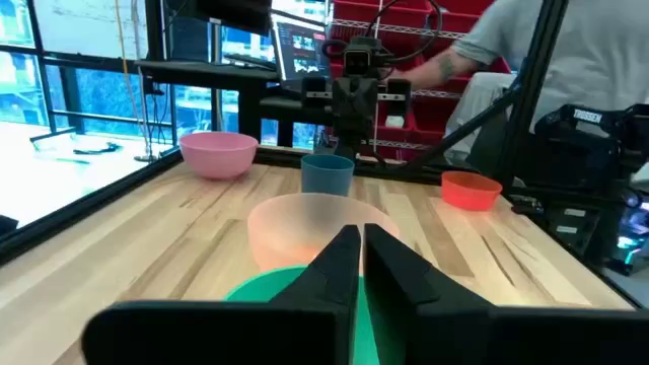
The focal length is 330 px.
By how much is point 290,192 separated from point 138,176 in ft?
0.891

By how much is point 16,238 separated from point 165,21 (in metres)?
0.901

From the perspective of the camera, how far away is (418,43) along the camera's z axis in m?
1.808

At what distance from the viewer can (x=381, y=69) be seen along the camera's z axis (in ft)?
1.961

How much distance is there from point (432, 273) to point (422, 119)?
2.055 meters

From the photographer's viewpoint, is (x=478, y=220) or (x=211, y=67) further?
(x=211, y=67)

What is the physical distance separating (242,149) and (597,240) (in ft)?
2.802

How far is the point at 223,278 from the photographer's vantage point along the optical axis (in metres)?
0.369

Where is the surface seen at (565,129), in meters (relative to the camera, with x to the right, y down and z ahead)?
(0.560, -0.135, 0.765)

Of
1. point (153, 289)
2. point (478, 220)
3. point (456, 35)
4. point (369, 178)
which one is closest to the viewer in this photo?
point (153, 289)

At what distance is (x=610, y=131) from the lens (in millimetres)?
714

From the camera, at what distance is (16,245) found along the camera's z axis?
36.8 centimetres

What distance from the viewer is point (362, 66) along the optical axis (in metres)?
0.570

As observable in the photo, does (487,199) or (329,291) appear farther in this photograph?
(487,199)

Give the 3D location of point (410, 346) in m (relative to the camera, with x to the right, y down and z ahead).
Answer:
(0.015, 0.030, 0.060)

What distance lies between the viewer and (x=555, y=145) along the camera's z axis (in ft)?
2.545

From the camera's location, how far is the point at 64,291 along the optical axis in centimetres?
32.4
